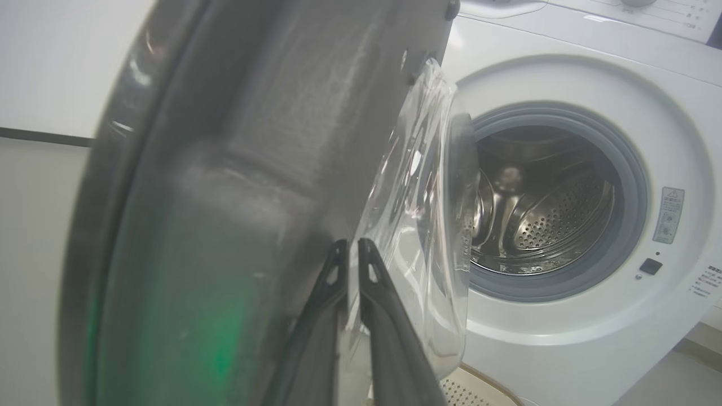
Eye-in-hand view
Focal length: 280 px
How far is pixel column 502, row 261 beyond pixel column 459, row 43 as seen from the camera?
Pixel column 502, row 261 sits 4.3 inches further back.
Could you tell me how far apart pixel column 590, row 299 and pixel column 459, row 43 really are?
I'd say 18.4 inches.
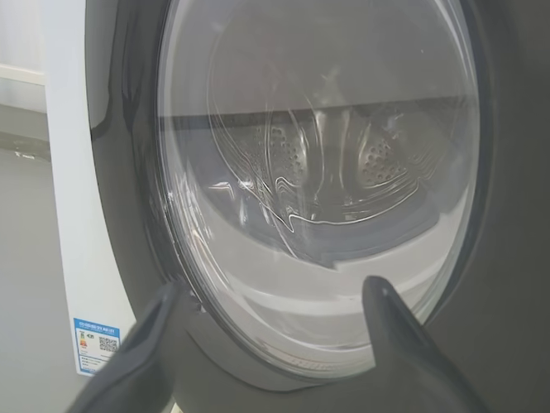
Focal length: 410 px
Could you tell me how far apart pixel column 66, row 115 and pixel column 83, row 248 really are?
I'd say 6.5 inches.
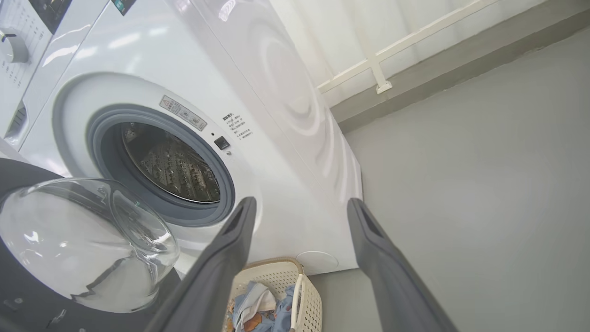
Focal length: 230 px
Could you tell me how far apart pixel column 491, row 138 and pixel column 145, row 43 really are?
I'd say 34.8 inches.
